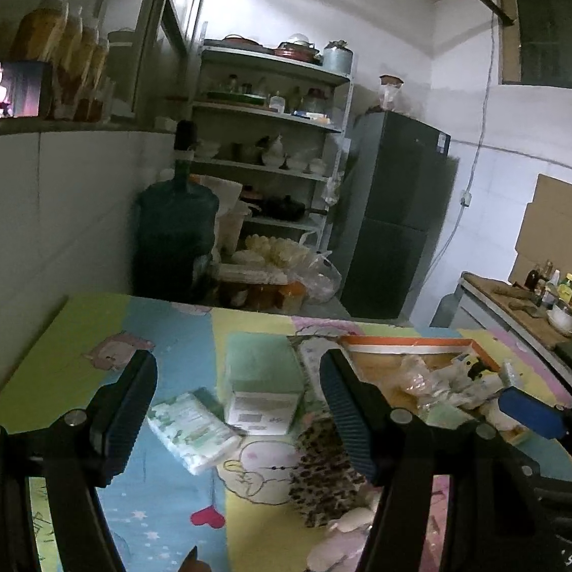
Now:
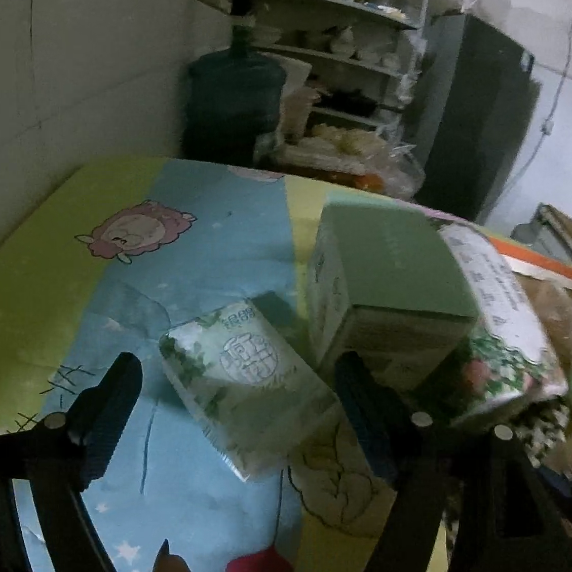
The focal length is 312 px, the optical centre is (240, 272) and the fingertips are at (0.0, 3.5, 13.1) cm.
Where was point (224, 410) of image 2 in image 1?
[181, 439]
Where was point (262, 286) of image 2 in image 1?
[197, 384]
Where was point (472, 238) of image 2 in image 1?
[323, 344]
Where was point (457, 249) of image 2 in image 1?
[308, 354]
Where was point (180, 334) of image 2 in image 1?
[157, 408]
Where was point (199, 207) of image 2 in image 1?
[156, 336]
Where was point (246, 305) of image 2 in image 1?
[188, 394]
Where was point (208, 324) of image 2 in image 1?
[170, 403]
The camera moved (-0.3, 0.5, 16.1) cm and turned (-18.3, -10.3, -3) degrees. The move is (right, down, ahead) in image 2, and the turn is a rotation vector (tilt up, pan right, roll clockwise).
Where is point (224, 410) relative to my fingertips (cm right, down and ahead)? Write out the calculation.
Same point in image 1: (181, 439)
Lens distortion: too large to triangulate
Depth by eye ~ 11.3 cm
Right of the camera ~ -0.6 cm
Down from the camera ~ 5.3 cm
From the fingertips = (right, down, depth) - fingertips = (-0.6, 5.3, 11.3) - (0.0, 3.5, 13.1) = (-0.6, 1.8, -1.8) cm
Would closing now pinch that exact spot? maybe
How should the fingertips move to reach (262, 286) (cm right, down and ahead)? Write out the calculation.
Same point in image 1: (197, 384)
Lens distortion: too large to triangulate
Depth by eye ~ 20.0 cm
Right of the camera = (x - centre x) * depth / focal length = (262 - 240) * 20.0 / 312 = 1.4 cm
Down from the camera = (y - centre y) * depth / focal length = (286 - 272) * 20.0 / 312 = 0.9 cm
From the fingertips = (right, down, depth) - fingertips = (1.4, 0.9, 20.0) - (0.0, 3.5, 13.1) = (1.4, -2.6, 6.9) cm
Would closing now pinch that exact spot? no
